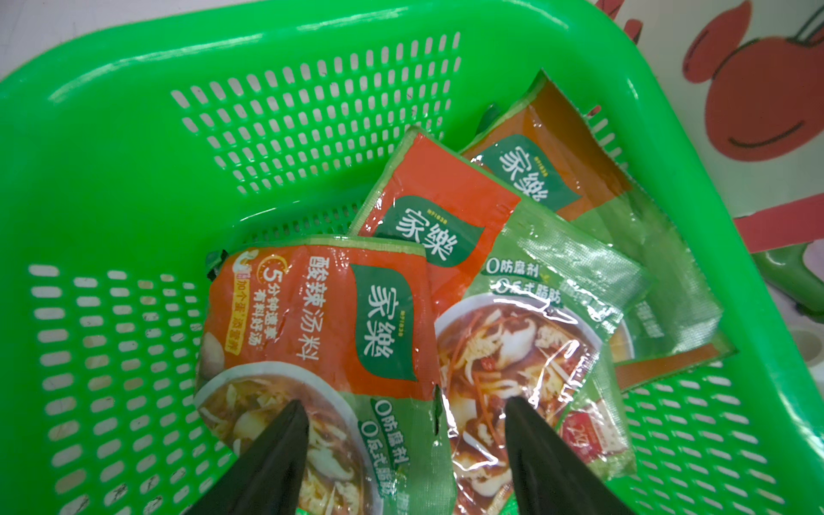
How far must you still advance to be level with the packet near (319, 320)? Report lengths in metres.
0.037 meters
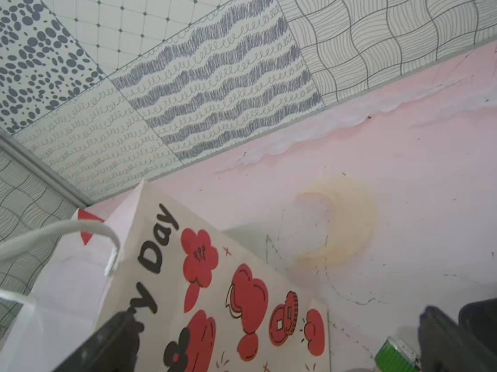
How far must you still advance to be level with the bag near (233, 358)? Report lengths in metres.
0.075 meters
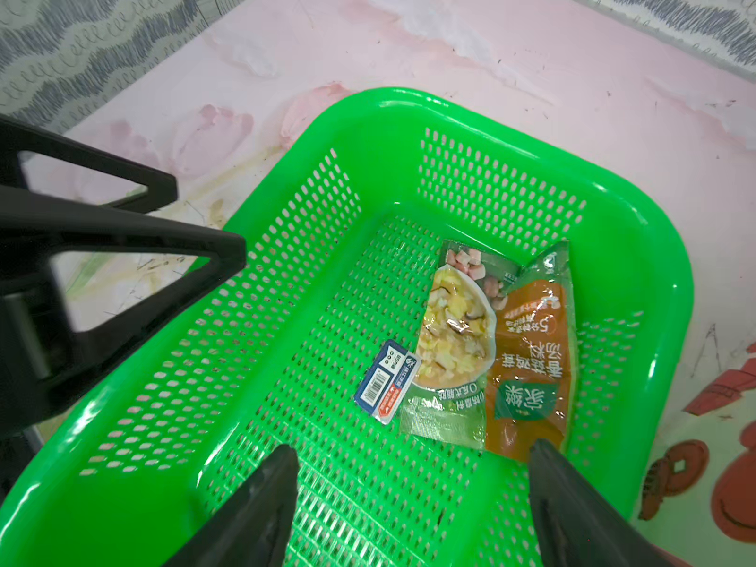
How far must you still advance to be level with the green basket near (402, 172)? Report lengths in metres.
0.226 meters
